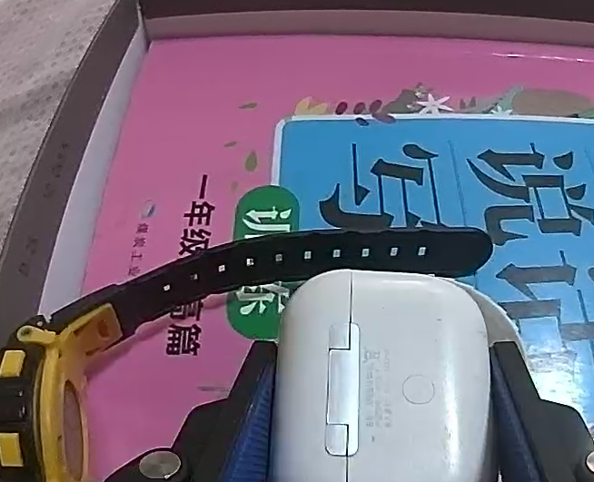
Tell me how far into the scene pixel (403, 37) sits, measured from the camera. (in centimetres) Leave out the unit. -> 21.6
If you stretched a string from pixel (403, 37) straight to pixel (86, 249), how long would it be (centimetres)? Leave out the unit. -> 14.7
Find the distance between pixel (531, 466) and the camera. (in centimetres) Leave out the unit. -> 7.8
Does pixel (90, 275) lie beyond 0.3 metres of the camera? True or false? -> false
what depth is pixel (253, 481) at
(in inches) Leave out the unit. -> 3.6
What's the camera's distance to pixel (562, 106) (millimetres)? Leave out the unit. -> 193
